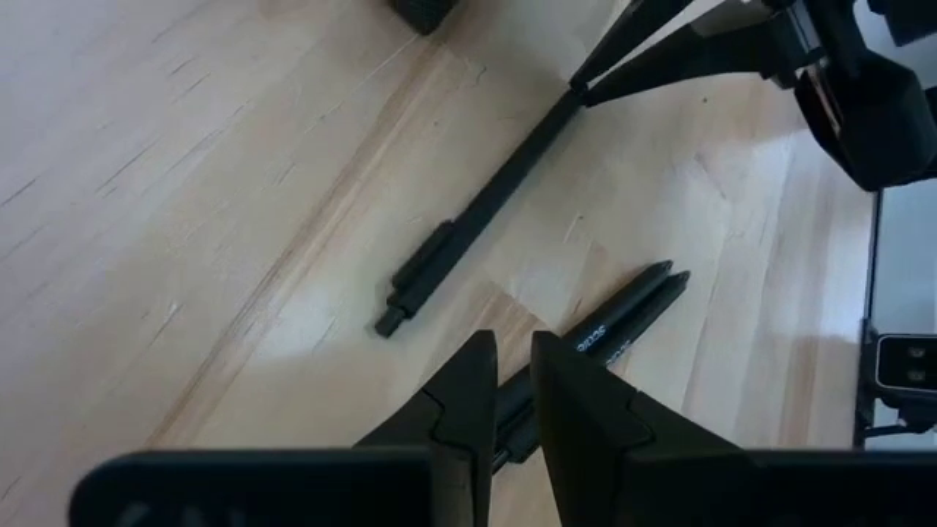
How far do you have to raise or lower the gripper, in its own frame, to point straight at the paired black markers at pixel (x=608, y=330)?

down: 34 mm

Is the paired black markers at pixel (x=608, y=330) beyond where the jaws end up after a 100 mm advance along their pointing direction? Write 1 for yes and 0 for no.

0

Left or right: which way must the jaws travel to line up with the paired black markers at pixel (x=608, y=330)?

right

